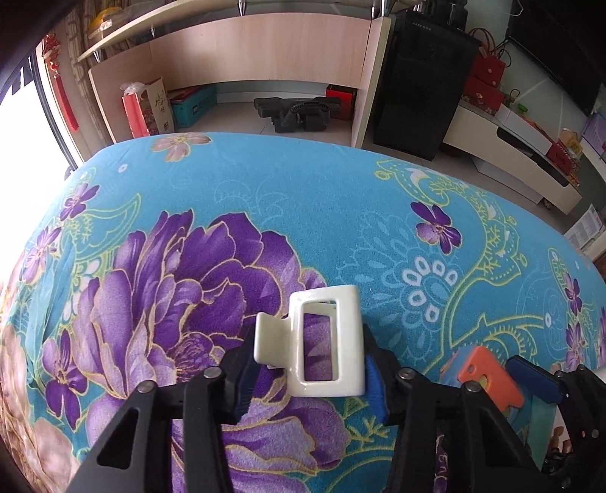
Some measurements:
### How much is the width of the white clip (cm)? Just the number.
4.9

### Determine the distance from the white clip at pixel [278, 338] to the floral cloth at pixel [163, 247]. Report lengths in cm. Just the number.
10.8

